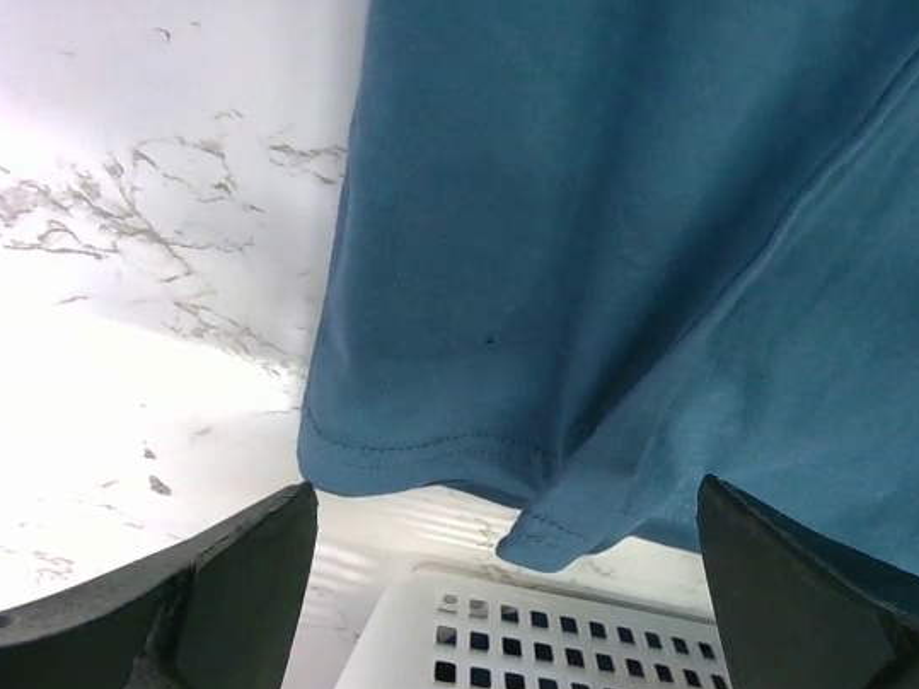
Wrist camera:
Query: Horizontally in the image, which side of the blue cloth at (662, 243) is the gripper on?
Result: left
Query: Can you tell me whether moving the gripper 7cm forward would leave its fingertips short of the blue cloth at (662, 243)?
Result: no
